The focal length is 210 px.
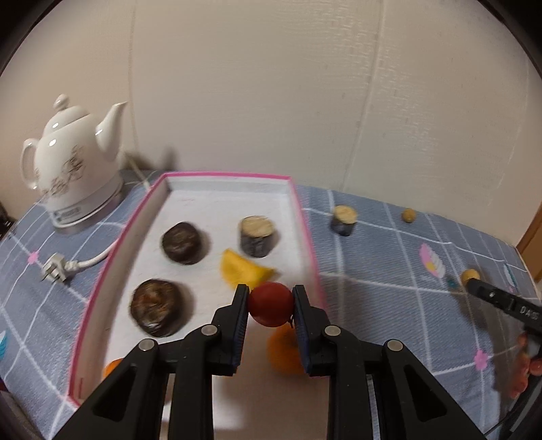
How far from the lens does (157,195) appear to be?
25.3cm

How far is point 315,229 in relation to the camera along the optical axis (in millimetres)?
252

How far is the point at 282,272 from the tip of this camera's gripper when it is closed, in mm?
71

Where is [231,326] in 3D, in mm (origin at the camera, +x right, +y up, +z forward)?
(-16, -40, 84)

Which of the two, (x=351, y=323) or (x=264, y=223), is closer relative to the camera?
(x=351, y=323)

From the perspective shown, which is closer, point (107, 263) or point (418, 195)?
point (107, 263)

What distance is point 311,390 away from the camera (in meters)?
0.12

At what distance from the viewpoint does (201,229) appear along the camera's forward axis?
9.16 inches

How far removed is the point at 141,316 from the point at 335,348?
0.445 feet

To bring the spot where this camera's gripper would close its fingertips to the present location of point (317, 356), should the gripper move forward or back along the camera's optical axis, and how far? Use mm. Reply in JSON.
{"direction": "back", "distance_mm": 62}

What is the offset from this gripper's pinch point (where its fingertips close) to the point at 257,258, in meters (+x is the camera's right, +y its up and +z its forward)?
(-0.012, 0.012, 0.080)

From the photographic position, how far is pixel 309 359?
0.07 metres

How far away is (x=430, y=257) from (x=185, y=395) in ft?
1.07

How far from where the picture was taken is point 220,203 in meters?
0.27

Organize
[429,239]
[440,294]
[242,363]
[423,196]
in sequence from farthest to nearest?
[423,196] > [429,239] > [440,294] > [242,363]

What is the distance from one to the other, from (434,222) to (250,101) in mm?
389

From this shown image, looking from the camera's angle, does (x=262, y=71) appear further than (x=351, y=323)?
Yes

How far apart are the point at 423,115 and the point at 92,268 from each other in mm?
502

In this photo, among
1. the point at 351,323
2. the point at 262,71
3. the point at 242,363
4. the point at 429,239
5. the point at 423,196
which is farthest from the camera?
the point at 423,196

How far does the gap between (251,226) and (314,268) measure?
7.3 cm

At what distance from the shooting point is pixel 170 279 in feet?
0.59

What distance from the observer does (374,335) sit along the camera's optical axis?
15.7 centimetres

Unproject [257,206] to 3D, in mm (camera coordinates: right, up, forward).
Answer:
(-16, 39, 275)

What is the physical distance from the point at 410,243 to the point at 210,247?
0.27 m

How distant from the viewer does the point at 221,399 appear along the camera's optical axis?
4.35 inches

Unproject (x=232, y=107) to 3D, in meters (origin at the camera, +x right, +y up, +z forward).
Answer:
(-0.056, 0.195, 0.269)

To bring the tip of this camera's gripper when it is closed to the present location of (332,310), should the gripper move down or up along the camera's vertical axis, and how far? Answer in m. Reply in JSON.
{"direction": "down", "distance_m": 0.033}
